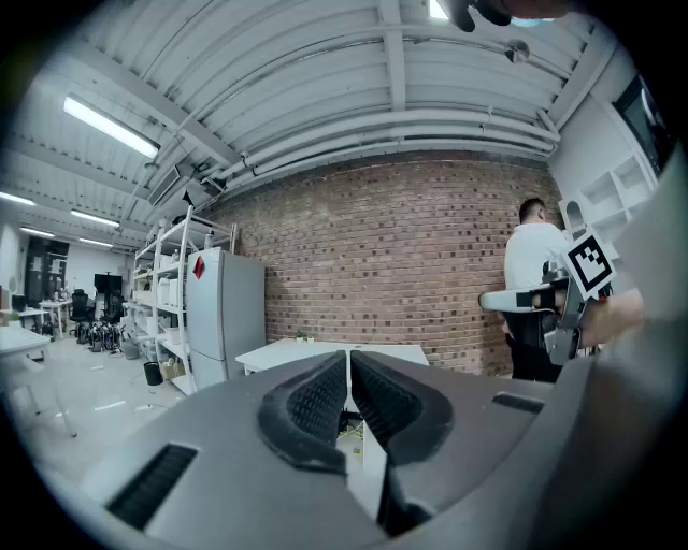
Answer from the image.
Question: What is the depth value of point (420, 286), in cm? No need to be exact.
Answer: 121 centimetres

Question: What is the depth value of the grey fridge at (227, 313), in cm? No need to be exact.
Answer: 105 centimetres

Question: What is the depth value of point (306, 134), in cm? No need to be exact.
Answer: 114 centimetres

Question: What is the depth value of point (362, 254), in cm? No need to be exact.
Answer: 135 centimetres

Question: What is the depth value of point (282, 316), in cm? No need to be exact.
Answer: 149 centimetres

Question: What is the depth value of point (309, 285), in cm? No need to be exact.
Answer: 145 centimetres

